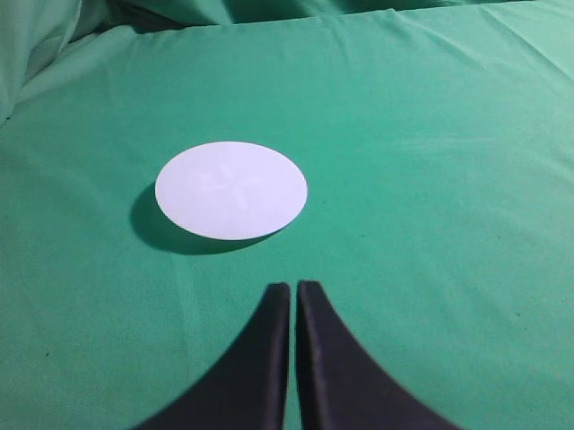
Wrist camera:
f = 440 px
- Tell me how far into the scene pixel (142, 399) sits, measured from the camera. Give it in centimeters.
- It's about 22.9 centimeters away.
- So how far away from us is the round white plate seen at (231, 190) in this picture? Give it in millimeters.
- Looks like 346 millimeters.
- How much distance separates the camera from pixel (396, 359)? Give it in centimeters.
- Pixel (396, 359) sits about 23.9 centimeters away.
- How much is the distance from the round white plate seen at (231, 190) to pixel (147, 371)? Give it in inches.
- My estimate is 5.9 inches.
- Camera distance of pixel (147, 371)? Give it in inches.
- Somewhere near 9.5 inches.
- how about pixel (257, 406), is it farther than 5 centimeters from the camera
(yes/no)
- Yes
